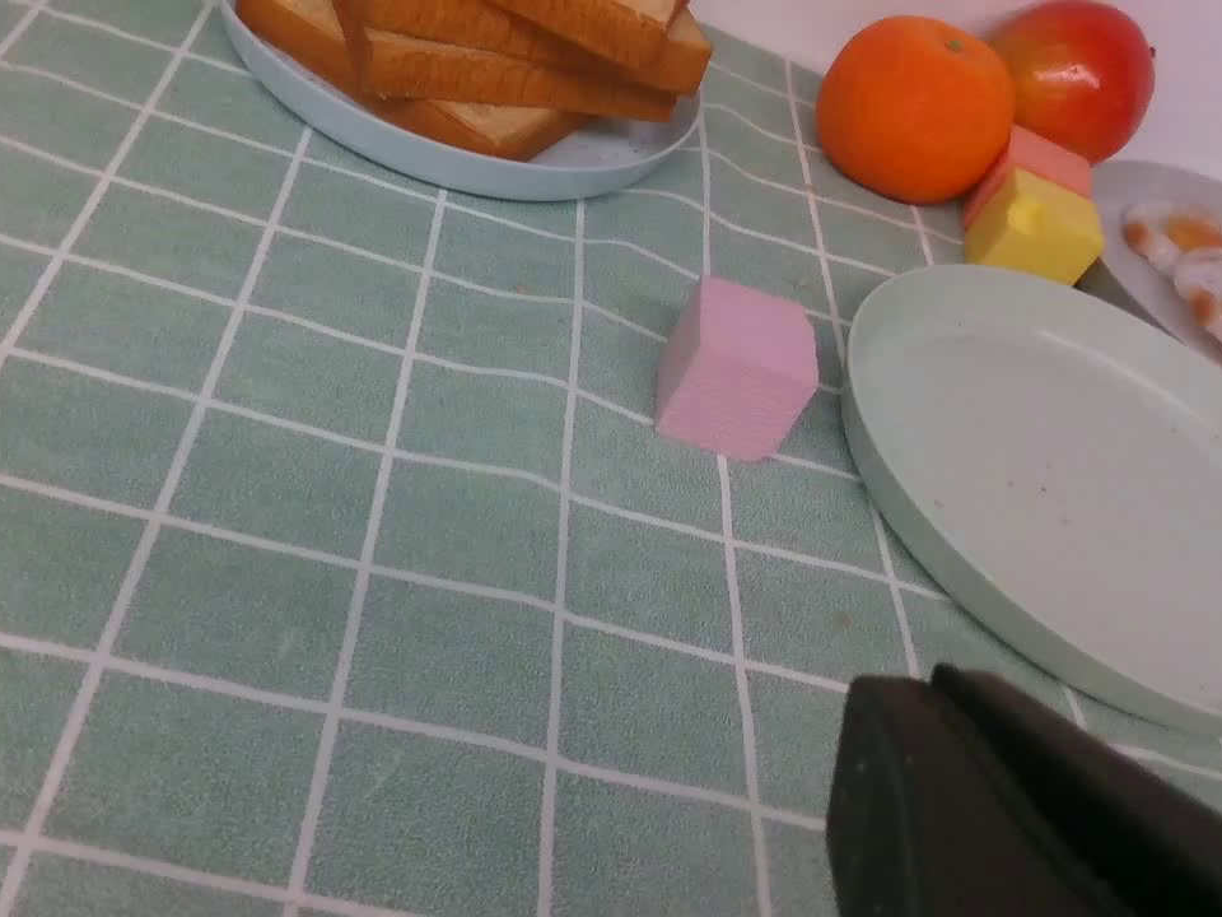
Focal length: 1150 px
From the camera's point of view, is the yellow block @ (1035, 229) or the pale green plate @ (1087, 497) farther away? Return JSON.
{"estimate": "yellow block"}
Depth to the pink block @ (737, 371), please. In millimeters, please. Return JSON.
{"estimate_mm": 307}
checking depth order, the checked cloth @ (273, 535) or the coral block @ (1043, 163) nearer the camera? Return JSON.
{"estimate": "checked cloth"}
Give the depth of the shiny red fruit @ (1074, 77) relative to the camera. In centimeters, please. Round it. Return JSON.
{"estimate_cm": 46}
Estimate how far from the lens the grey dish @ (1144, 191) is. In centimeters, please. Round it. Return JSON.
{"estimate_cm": 52}
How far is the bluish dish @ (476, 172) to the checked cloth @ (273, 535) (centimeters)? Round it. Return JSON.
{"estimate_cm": 17}
